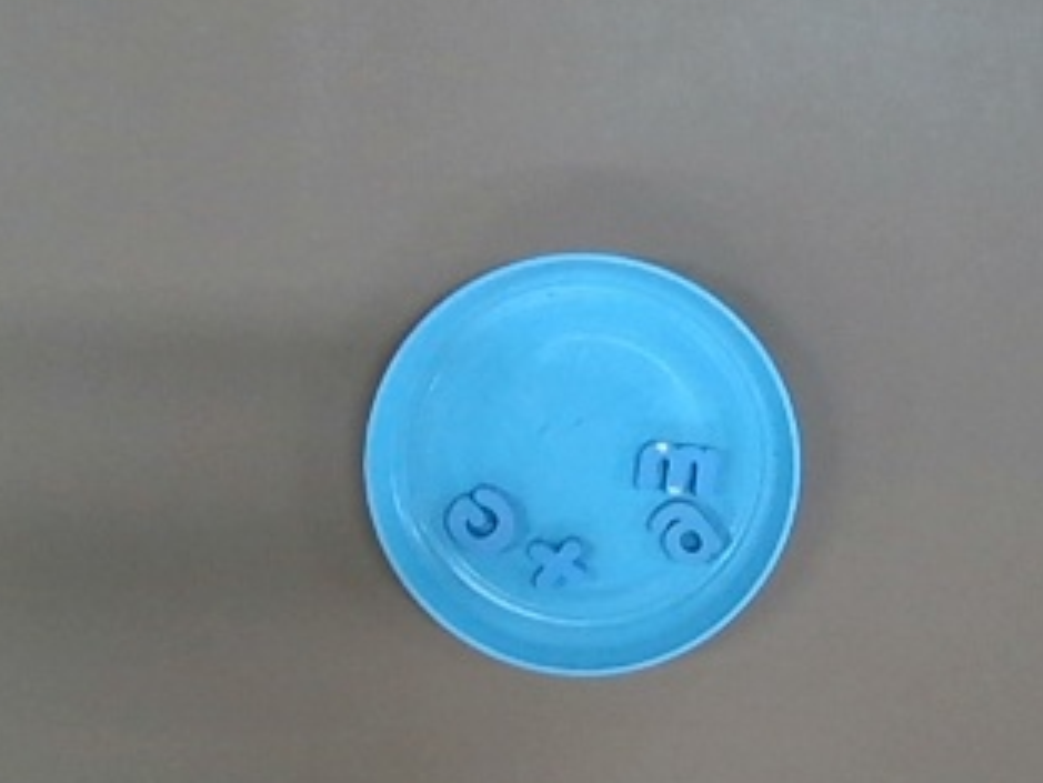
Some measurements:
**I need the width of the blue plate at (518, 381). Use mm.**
approximately 197mm

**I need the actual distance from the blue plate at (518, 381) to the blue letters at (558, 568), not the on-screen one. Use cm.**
approximately 9.2cm

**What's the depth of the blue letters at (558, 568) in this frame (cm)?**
approximately 61.5cm

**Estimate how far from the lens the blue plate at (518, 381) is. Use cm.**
approximately 59.7cm

